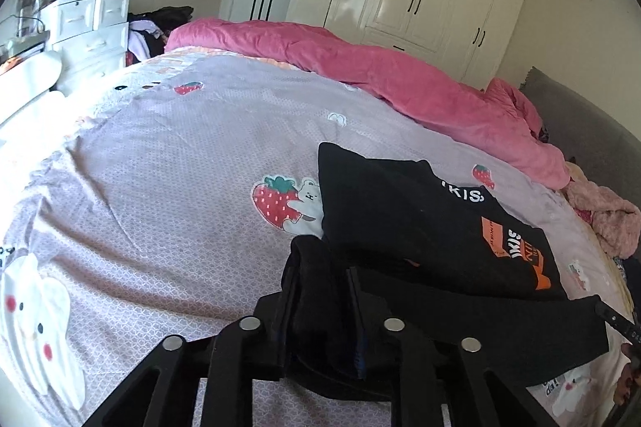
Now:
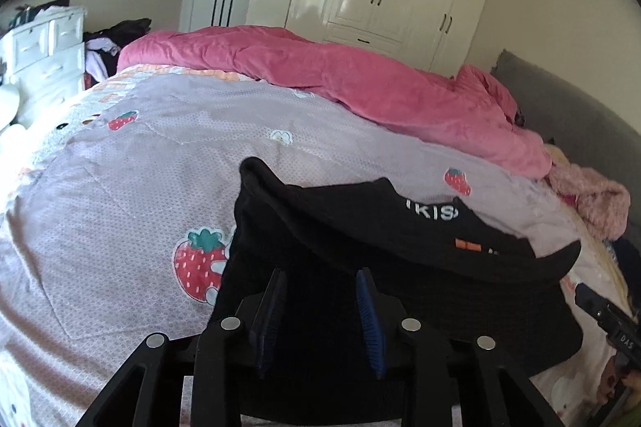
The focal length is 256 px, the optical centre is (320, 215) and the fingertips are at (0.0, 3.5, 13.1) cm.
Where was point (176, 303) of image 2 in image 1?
[256, 227]
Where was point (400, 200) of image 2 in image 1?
[436, 180]
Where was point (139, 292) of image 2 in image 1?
[220, 216]
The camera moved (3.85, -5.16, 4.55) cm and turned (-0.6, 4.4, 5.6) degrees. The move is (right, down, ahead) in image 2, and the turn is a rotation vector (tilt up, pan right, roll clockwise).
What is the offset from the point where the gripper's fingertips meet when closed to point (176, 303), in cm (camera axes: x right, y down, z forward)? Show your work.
Match in image 1: (256, 227)
Lens distortion: too large to triangulate
Estimated depth: about 15.9 cm
Right of the camera: about -10.6 cm
Down from the camera: about 6.5 cm
Offset = (right, down, depth) - fingertips = (-10.6, 6.5, 15.9) - (0.0, 3.5, 13.1) = (-10.6, 3.0, 2.8) cm
Between the fingers? no
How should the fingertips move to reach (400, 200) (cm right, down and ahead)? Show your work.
Match in image 1: (436, 180)
Lens distortion: too large to triangulate
Estimated depth: about 30.9 cm
Right of the camera: about 10.0 cm
Down from the camera: about -1.9 cm
Offset = (right, down, depth) - fingertips = (10.0, -1.9, 30.9) - (0.0, 3.5, 13.1) = (10.0, -5.4, 17.8) cm
Between the fingers? no
